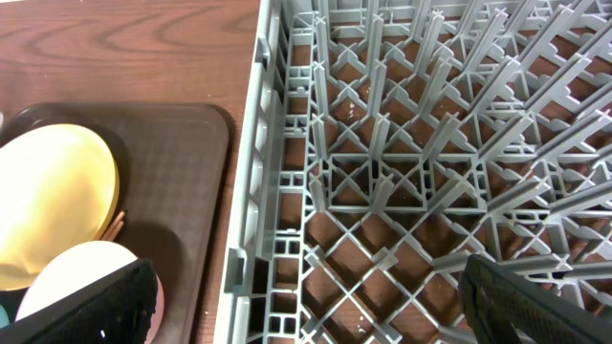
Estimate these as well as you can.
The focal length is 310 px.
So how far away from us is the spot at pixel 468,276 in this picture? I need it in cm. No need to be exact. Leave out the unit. 9
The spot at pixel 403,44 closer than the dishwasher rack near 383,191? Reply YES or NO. NO.
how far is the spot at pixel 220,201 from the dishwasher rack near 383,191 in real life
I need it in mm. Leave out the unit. 177
